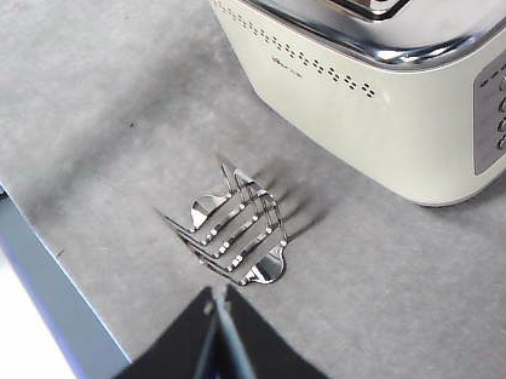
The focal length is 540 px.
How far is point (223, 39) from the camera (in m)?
0.610
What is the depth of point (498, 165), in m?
0.384
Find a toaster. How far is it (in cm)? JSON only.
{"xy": [403, 51], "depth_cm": 28.5}
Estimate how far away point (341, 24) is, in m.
0.309
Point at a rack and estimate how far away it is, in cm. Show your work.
Position in the image: (236, 225)
Edges: (204, 262), (275, 194)
Span in pixels = √((275 - 204)² + (262 - 194)²) = 98 px
Physical span ≈ 8.7 cm
Distance = focal length × physical span / span in pixels = 540 × 8.7 / 98 = 47.9 cm
